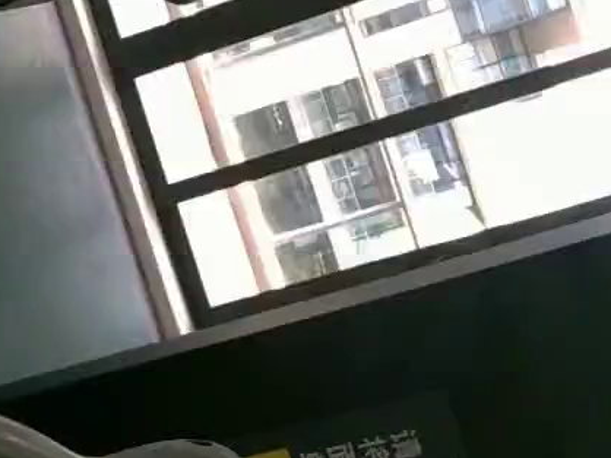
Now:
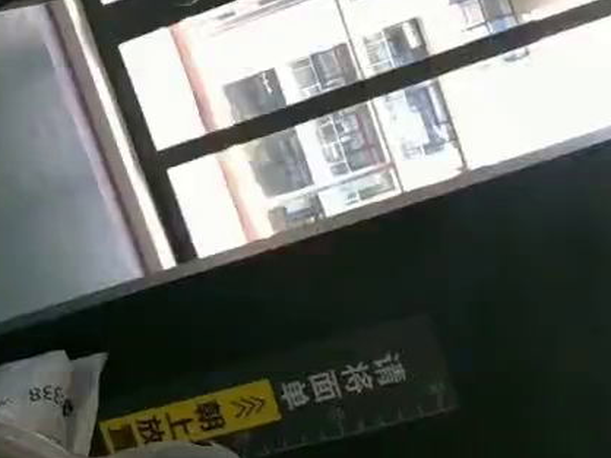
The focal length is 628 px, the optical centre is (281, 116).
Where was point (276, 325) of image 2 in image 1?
[296, 395]
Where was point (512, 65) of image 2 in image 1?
[525, 104]
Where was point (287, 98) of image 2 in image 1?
[298, 134]
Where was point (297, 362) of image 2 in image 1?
[315, 433]
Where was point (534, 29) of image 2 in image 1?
[547, 75]
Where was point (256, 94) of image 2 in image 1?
[267, 128]
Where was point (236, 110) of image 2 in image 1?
[246, 143]
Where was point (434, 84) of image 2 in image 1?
[446, 122]
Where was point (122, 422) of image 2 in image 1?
out of view
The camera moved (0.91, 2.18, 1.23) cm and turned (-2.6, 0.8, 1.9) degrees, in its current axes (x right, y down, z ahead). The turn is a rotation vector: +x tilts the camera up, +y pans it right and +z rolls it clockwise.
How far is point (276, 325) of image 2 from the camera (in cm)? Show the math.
In image 1: (296, 395)
Lens distortion: small
Corrected for the turn = (296, 395) rotated by (2.6, -0.8, -1.9) degrees = (296, 361)
Disparity in y = 361 − 325 = 36 px
Pixels from centre = 361 − 116 = 245 px
Depth = (focal length × move down − pixels from centre × move ahead) / disparity = (628 × 2.18 − 245 × 1.23) / 36 = (1369.04 − 301.35) / 36 = 1067.69 / 36 = 29.7 cm
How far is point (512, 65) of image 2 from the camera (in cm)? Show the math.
In image 1: (525, 104)
Lens distortion: small
Corrected for the turn = (525, 104) rotated by (2.6, -0.8, -1.9) degrees = (514, 68)
Disparity in y = 68 − 65 = 3 px, too small to triangulate
Depth by eye ≈ 230.7 cm
